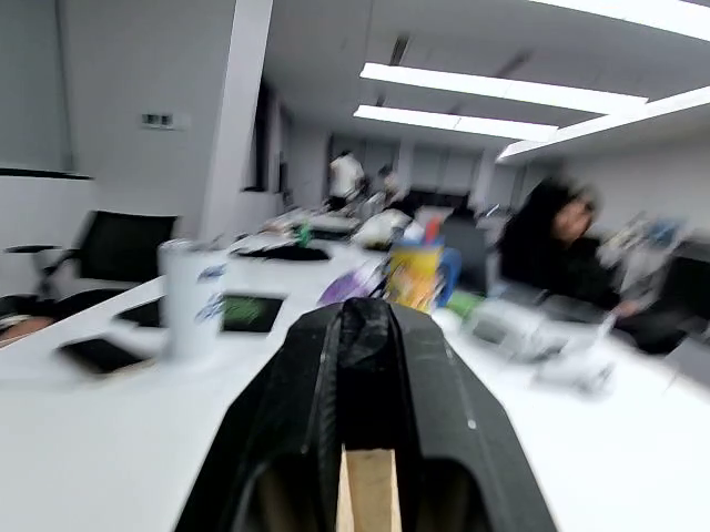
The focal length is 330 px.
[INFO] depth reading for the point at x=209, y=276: 485 mm
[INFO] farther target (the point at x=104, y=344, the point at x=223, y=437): the point at x=104, y=344
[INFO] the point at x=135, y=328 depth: 588 mm
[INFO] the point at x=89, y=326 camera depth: 578 mm
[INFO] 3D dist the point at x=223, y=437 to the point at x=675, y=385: 794 mm
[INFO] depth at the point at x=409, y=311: 85 mm
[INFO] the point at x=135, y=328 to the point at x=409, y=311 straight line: 650 mm
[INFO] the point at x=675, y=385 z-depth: 588 mm
